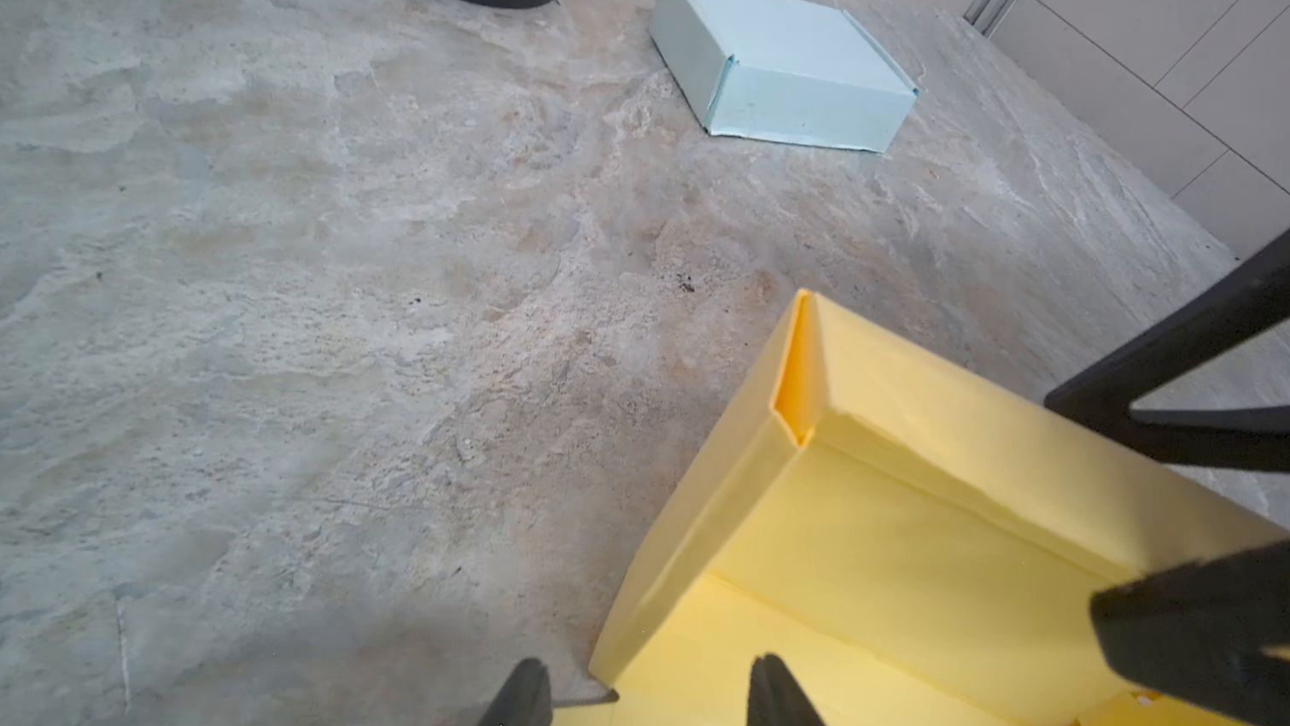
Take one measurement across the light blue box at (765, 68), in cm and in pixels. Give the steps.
Actual size ≈ 17.7 cm
Edges: (655, 41), (911, 105)
Size in pixels = √((911 - 655)² + (105 - 41)²) = 264 px
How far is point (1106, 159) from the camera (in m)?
0.57
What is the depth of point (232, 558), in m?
0.14
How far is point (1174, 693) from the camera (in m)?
0.09
